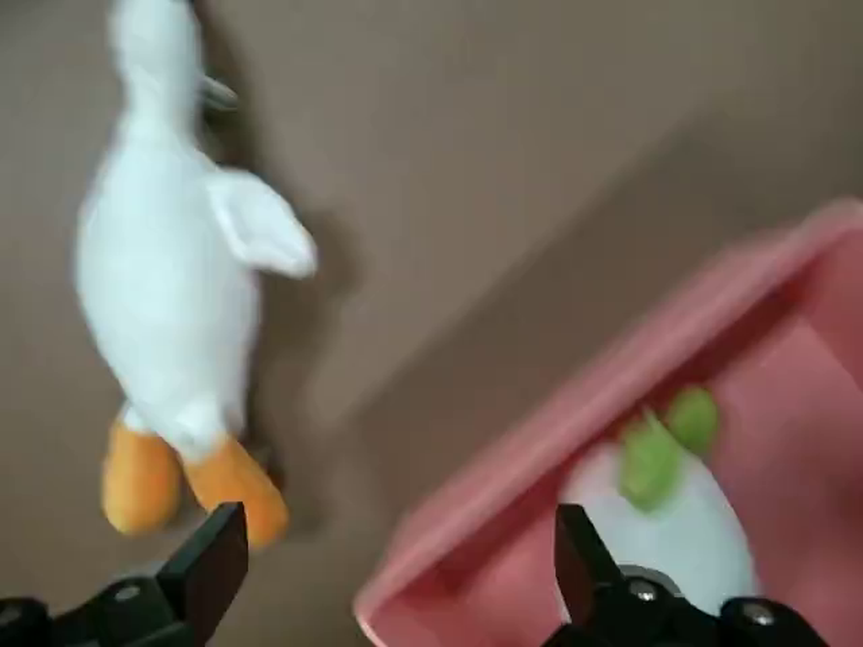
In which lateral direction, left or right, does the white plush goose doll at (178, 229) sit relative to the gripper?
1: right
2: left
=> 2
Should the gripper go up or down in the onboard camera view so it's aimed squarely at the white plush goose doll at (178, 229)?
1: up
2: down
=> 1
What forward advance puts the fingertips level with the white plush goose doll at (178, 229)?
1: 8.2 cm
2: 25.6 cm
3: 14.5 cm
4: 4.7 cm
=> 3
